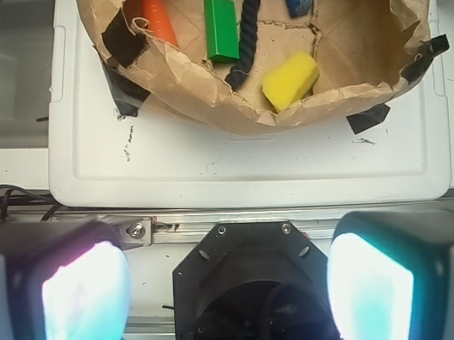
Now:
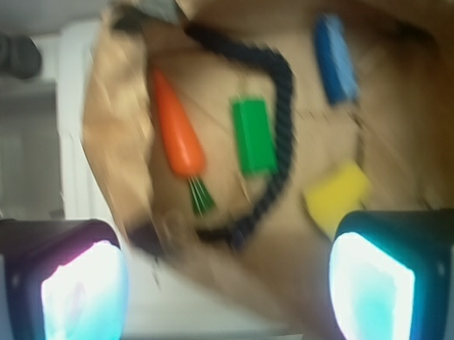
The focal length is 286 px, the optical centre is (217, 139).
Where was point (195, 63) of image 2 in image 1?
out of view
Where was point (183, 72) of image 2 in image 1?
out of view
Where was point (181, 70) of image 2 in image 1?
out of view
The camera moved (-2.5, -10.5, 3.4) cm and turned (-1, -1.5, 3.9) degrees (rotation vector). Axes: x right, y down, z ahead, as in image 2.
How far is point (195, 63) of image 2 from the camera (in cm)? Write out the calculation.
Same point in image 1: out of view, so can't triangulate
Estimated depth: about 24.6 cm
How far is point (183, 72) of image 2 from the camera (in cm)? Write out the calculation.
Same point in image 1: out of view, so can't triangulate
Estimated depth: about 24.6 cm
